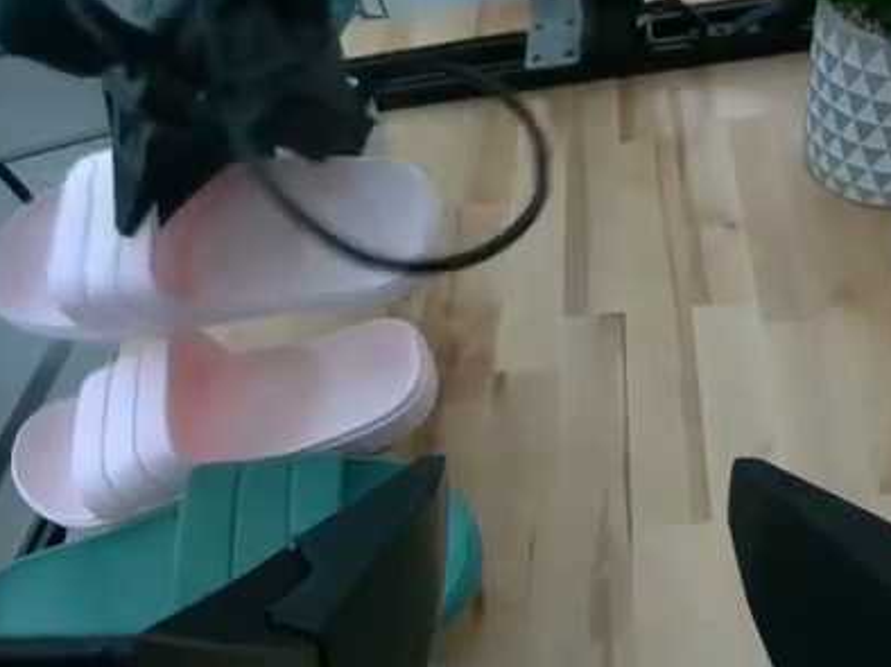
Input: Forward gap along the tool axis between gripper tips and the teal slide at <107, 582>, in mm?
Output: 224
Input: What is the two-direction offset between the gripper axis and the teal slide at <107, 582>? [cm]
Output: left by 23.1, then down by 18.6
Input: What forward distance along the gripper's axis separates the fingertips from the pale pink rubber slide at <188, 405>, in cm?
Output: 29.0
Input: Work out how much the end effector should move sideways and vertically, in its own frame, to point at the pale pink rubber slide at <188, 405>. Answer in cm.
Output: left by 20.5, then down by 11.3
